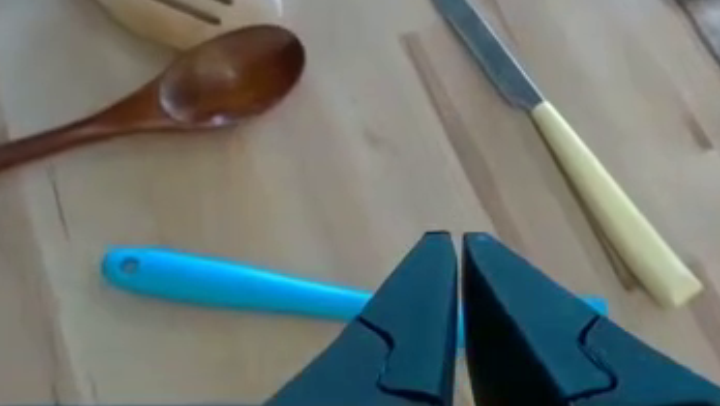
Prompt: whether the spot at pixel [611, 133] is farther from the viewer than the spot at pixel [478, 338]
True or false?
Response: true

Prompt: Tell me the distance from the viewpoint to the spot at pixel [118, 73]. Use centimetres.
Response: Roughly 30.1 cm.

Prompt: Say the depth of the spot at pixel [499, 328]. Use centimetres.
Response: Maybe 8.2 cm.

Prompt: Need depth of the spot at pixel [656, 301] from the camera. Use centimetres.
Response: The spot at pixel [656, 301] sits about 29.7 cm away.

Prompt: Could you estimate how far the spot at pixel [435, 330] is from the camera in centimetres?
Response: About 7.2 cm.

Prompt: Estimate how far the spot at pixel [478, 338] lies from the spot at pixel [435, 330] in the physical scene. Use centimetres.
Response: They're about 2.3 cm apart.

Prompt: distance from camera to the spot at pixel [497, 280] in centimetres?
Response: 8.6 cm, roughly.

